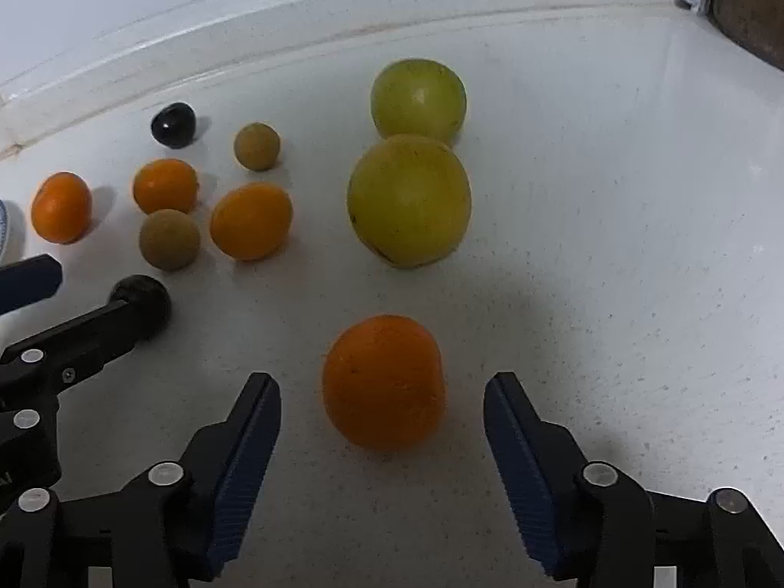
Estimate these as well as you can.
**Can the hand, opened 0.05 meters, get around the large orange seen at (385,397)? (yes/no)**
Yes

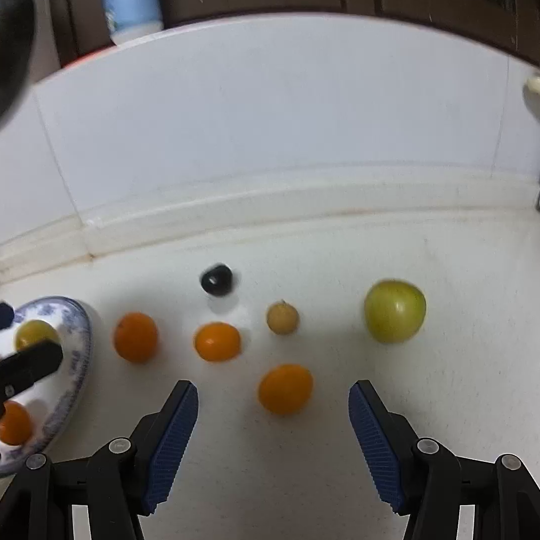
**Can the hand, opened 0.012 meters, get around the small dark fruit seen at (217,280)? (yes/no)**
No

